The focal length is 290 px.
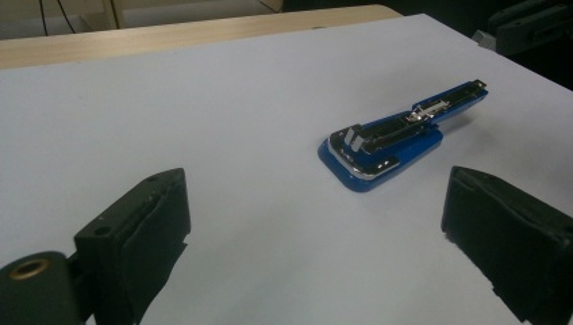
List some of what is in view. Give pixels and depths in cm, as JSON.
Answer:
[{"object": "stapler", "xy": [388, 145], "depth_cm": 24.6}]

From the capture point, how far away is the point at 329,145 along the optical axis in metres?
0.249

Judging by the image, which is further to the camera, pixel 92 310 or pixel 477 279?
pixel 477 279

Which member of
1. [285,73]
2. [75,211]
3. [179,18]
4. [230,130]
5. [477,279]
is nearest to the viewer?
[75,211]

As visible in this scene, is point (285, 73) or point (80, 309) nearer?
point (80, 309)

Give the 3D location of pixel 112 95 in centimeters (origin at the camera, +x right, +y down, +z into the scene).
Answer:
(-15.5, -6.0, 25.9)

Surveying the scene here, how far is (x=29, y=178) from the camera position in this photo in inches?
7.58

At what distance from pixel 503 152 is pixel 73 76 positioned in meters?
0.437

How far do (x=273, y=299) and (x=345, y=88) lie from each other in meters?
0.248

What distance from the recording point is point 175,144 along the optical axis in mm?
236

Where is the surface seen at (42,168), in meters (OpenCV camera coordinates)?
(-0.167, 0.004, 0.199)

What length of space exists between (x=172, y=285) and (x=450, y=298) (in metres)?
0.175

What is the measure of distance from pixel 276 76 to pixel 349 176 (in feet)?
0.512

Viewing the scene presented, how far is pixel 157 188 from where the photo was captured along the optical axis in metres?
0.079

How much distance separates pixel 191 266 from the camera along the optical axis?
0.174m

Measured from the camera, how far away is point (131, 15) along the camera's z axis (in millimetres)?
1263

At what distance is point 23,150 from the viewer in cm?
20.5

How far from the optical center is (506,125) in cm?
35.4
